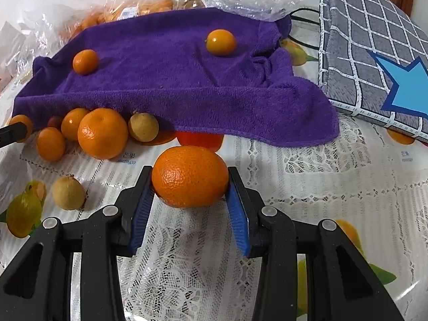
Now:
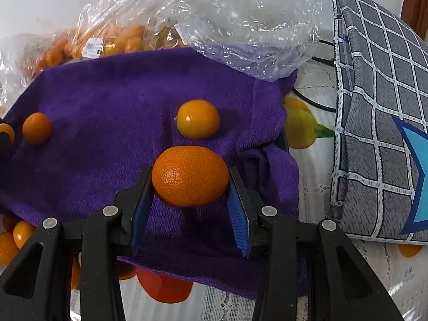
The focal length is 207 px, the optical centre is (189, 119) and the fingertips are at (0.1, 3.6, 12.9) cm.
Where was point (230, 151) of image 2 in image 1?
[244, 60]
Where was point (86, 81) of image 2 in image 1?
[125, 34]
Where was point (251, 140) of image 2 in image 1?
[258, 48]
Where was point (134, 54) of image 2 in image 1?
[168, 12]
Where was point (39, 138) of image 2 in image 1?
[89, 67]
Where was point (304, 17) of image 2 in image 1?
out of view
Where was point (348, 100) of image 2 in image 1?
[327, 35]
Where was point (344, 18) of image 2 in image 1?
out of view
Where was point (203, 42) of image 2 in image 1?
[222, 2]
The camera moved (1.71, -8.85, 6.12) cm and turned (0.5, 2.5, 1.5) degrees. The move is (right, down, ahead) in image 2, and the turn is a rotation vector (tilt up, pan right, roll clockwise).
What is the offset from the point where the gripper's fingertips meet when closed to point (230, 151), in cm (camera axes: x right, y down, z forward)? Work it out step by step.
Same point in image 1: (244, 60)
Lens distortion: small
Without the rotation = (244, 60) rotated by (-0.5, -2.5, -1.5) degrees = (233, 61)
Disparity in y = 61 - 151 = -90 px
Pixels from centre = 61 - 119 = -58 px
Depth = (focal length × move down - pixels from centre × move ahead) / disparity = (207 × (-8.85) - (-58) × 6.12) / (-90) = (-1831.95 - (-354.96)) / (-90) = -1476.99 / (-90) = 16.4 cm
Right of the camera = (x - centre x) × depth / focal length = (230 - 189) × 16.4 / 207 = 3.2 cm
Down from the camera = (y - centre y) × depth / focal length = (151 - 119) × 16.4 / 207 = 2.5 cm
From the fingertips = (right, down, depth) - fingertips = (3.2, 2.5, 16.4) - (0.1, 3.6, 12.9) = (3.1, -1.1, 3.5) cm
If I closed now, would that point be between the fingertips? no
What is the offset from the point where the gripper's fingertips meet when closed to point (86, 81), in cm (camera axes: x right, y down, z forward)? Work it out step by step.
Same point in image 1: (125, 34)
Lens distortion: too large to triangulate
Depth ≈ 25.8 cm
Right of the camera ≈ -14.4 cm
Down from the camera ≈ -5.2 cm
From the fingertips = (right, down, depth) - fingertips = (-14.4, -5.2, 25.8) - (0.1, 3.6, 12.9) = (-14.5, -8.8, 12.9) cm
If I closed now, would that point be between the fingertips? no
